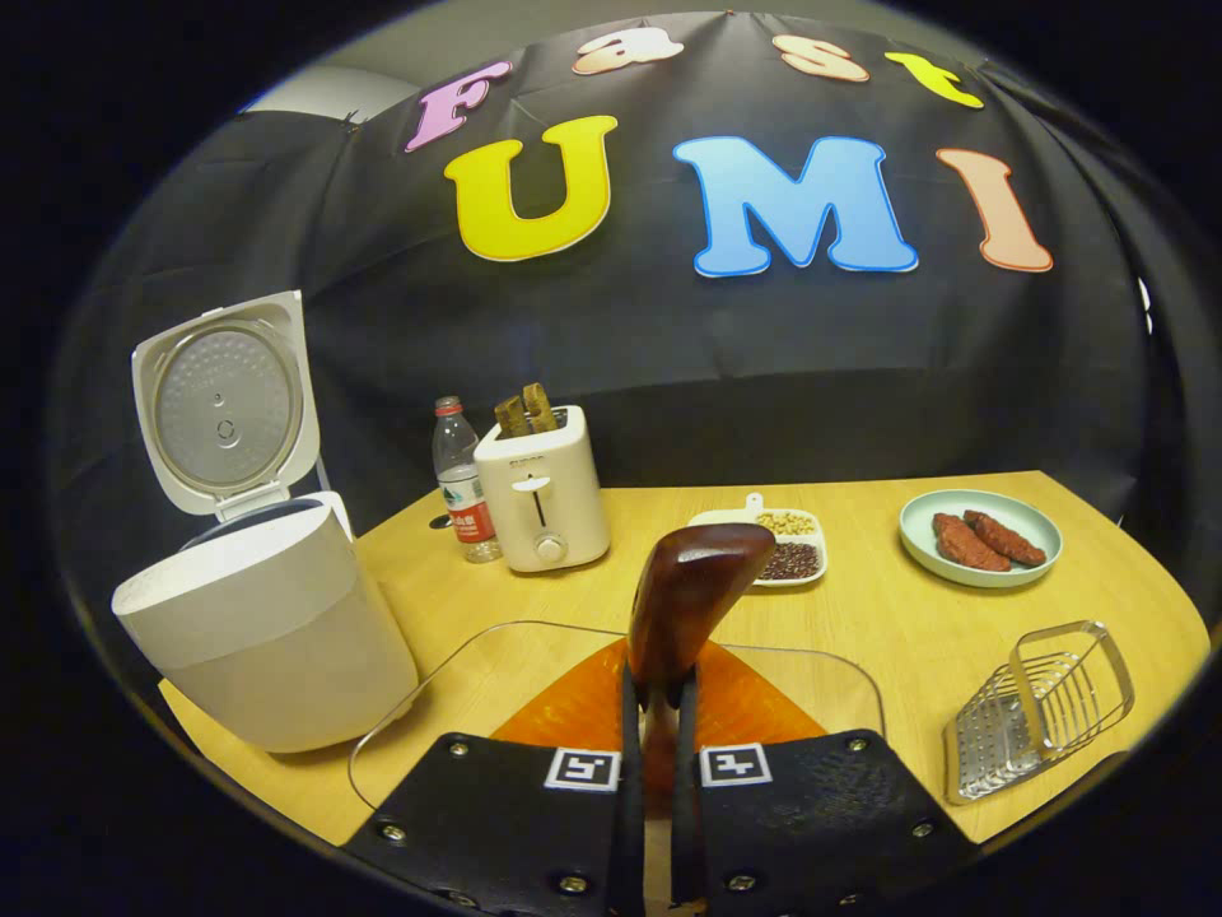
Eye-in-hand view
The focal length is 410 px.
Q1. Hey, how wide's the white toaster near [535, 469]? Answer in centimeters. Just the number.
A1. 12.2

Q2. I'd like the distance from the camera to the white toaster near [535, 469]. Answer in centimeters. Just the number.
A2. 39.8

